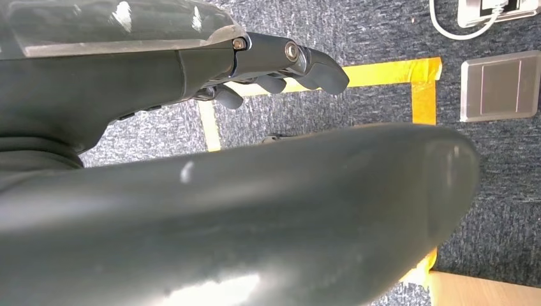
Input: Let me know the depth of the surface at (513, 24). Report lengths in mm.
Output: It's roughly 478 mm from the lens.
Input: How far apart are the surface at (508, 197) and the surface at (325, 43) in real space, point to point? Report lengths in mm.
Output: 496 mm
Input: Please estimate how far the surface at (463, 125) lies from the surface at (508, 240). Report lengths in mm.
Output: Best guess: 273 mm.
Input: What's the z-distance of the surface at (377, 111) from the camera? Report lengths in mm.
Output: 601 mm or so.
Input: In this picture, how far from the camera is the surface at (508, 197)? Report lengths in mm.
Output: I'd estimate 561 mm.
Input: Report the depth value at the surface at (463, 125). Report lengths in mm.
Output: It's roughly 550 mm from the lens.
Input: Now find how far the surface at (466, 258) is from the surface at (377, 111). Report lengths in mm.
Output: It comes to 397 mm.
